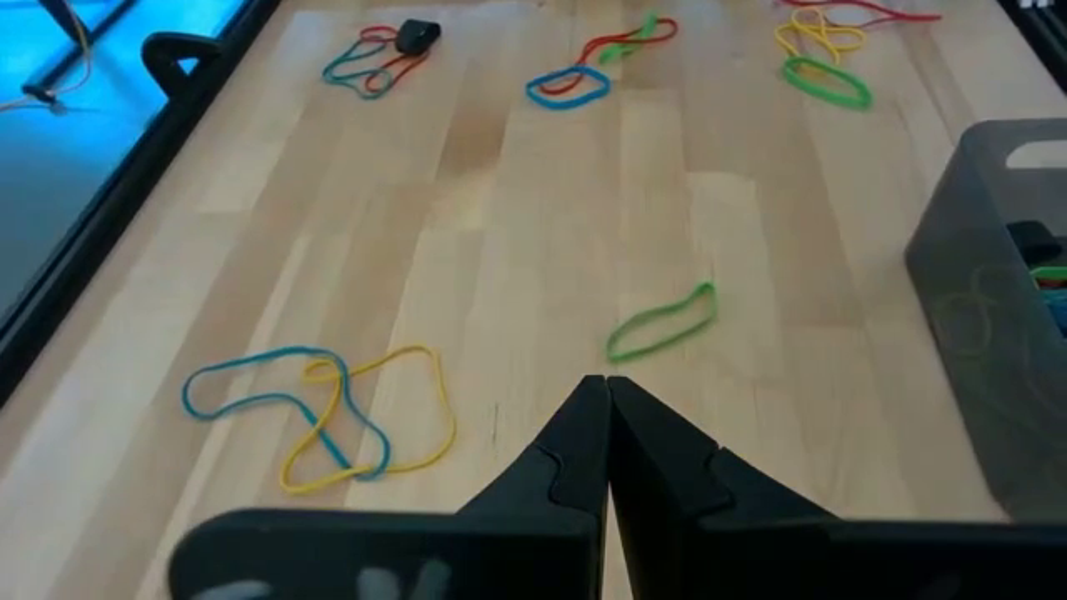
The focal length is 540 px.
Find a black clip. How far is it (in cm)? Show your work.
Position in the image: (420, 32)
Opposite edges: (395, 38), (437, 38)
Span in the image = 437 - 395 = 42 px
True span ≈ 4.0 cm
Distance = focal length × true span / span in the image = 540 × 4.0 / 42 = 51.4 cm
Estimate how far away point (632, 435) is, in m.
0.080
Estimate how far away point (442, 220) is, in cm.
38.8
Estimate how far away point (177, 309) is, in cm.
36.6
